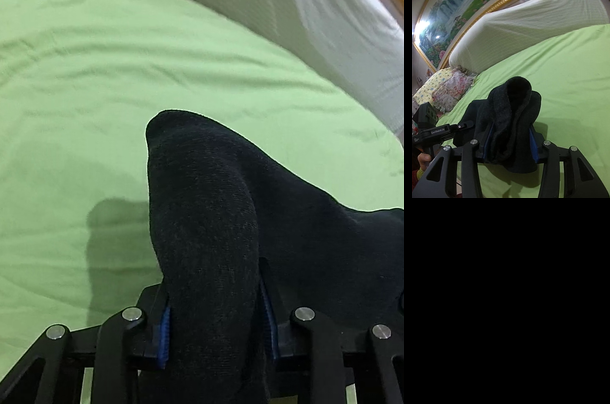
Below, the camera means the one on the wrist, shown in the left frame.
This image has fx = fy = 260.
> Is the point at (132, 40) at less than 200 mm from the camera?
no
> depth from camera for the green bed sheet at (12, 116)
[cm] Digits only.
17.1
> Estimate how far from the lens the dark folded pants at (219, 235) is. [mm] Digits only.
98
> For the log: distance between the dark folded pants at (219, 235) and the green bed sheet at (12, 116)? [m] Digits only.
0.204
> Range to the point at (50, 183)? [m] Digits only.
0.171
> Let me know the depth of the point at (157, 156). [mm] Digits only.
120
